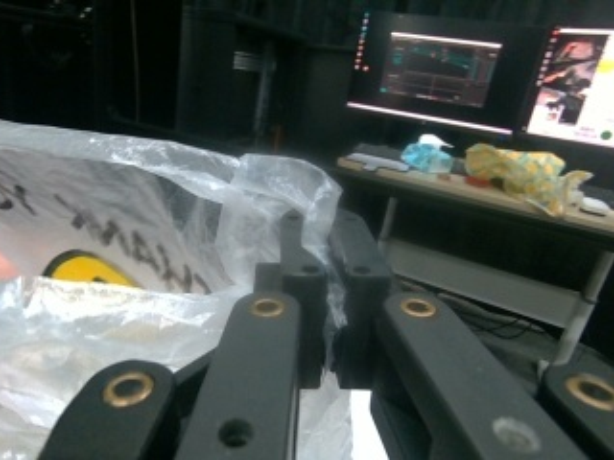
From the viewpoint of this photo, pixel x=200, y=29 is 4.7 feet away.
In the real scene, pixel x=35, y=117 and pixel x=453, y=282 are separated by 5.6 feet, point to point.
For pixel x=453, y=282 versus pixel x=37, y=104, the deeper object is pixel x=453, y=282.
Pixel x=495, y=257 appears at a camera distance of 5.3 feet.
